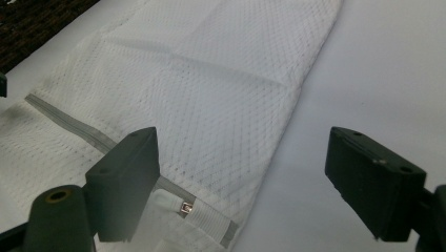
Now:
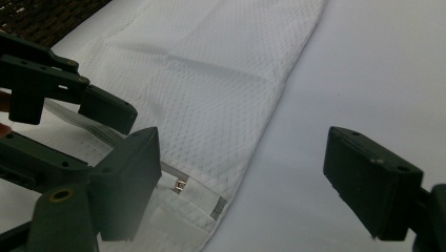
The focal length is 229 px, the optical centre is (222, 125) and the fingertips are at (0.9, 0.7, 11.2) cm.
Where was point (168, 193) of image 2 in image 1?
[173, 217]
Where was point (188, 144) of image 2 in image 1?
[195, 157]
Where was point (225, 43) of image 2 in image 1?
[233, 41]
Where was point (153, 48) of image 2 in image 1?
[154, 46]
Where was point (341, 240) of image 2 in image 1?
out of view
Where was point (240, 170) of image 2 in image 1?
[253, 189]
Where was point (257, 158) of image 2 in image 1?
[271, 175]
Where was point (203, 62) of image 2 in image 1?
[209, 62]
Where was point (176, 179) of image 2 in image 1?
[181, 200]
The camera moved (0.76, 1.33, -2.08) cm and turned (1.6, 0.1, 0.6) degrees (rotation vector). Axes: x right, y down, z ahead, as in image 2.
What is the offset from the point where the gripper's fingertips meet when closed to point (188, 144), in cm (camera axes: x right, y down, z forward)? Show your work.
Same point in image 1: (195, 157)
Lens distortion: small
With the camera's turn undone = (195, 157) rotated by (-1.6, -0.1, -0.6) degrees = (195, 164)
Disparity in y = 164 - 144 = 20 px
Pixels from centre = 164 - 125 = 39 px
Depth = (focal length × move down - pixels from centre × move ahead) / disparity = (229 × 1.33 - 39 × (-2.08)) / 20 = (304.57 - (-81.12)) / 20 = 385.69 / 20 = 19.3 cm
Right of the camera = (x - centre x) × depth / focal length = (188 - 222) × 19.3 / 229 = -2.9 cm
Down from the camera = (y - centre y) × depth / focal length = (144 - 125) × 19.3 / 229 = 1.6 cm
From the fingertips = (right, down, depth) - fingertips = (-2.9, 1.6, 19.3) - (0.9, 0.7, 11.2) = (-3.8, 0.9, 8.1) cm
Between the fingers? no
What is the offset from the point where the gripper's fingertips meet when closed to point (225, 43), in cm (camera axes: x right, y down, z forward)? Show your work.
Same point in image 1: (233, 41)
Lens distortion: small
With the camera's turn undone = (233, 41) rotated by (-1.6, -0.1, -0.6) degrees = (232, 48)
Disparity in x = 232 - 225 = 7 px, too small to triangulate
Estimated depth ≈ 27.5 cm
Right of the camera = (x - centre x) × depth / focal length = (225 - 222) × 27.5 / 229 = 0.4 cm
Down from the camera = (y - centre y) × depth / focal length = (43 - 125) × 27.5 / 229 = -9.8 cm
From the fingertips = (right, down, depth) - fingertips = (0.4, -9.8, 27.5) - (0.9, 0.7, 11.2) = (-0.5, -10.5, 16.3) cm
Between the fingers? no
